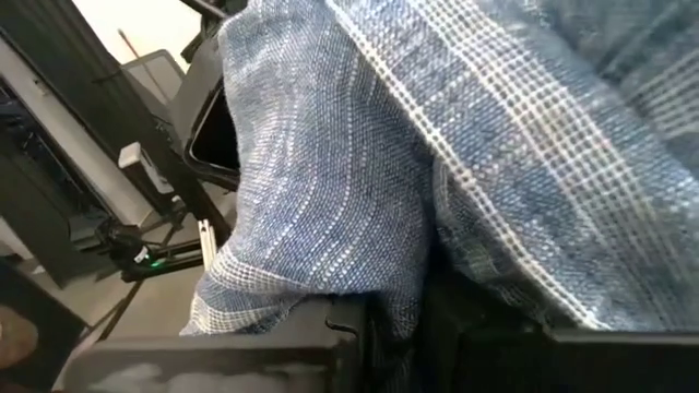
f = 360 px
- camera to the surface at (449,247) distance pls
Answer in centimetres. No need to be exact. Reply in plain English.
- 8 centimeters or so.
- The surface at (282,31) is how far from the camera in centimetres? No need to be exact. Reply in plain English.
- About 8 centimeters from the camera.
- Give me the range from the camera to the surface at (333,228). Answer in centimetres. No need to be exact. Reply in plain English.
- It's roughly 7 centimeters from the lens.
- how far away is the surface at (521,72) from the camera in this shot
Answer in centimetres. No need to be exact. Reply in plain English.
- Looks like 6 centimeters.
